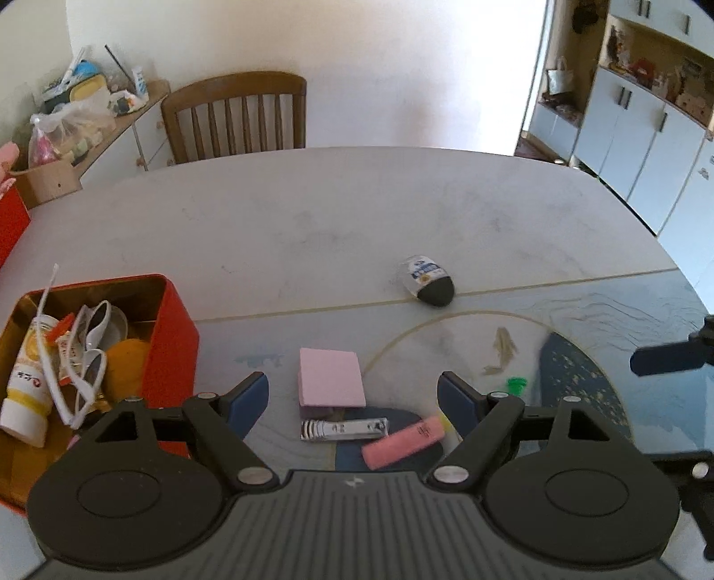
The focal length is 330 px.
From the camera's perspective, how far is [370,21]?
0.763 metres

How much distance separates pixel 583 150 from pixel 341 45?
2102 millimetres

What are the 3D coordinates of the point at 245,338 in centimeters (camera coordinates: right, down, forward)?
(-8.5, 3.2, 25.0)

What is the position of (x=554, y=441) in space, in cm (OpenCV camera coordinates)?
(4.9, 3.5, 6.6)

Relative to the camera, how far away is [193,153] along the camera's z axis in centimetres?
93.0

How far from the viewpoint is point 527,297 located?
0.286 meters

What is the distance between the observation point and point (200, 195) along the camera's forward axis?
382mm

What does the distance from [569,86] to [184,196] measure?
3.172m

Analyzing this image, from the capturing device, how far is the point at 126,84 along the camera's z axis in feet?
2.131

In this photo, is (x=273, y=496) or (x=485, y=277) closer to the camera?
(x=273, y=496)

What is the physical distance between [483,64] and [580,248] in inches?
37.54

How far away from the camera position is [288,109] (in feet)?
2.903

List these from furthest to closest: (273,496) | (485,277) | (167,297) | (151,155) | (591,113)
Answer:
(591,113), (151,155), (485,277), (167,297), (273,496)

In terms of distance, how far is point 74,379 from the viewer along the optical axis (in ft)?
0.468

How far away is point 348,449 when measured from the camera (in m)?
0.198

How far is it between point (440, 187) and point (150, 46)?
3.327 ft

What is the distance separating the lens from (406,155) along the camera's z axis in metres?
0.455

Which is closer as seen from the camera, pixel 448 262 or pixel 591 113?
pixel 448 262

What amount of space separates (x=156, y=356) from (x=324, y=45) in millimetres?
1030

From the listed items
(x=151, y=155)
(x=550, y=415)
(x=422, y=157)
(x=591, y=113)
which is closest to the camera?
(x=550, y=415)

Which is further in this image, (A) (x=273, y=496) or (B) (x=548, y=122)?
(B) (x=548, y=122)

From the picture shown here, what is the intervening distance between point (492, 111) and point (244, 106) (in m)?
0.890

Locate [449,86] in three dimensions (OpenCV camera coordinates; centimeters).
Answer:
(33.4, -73.5, 96.1)
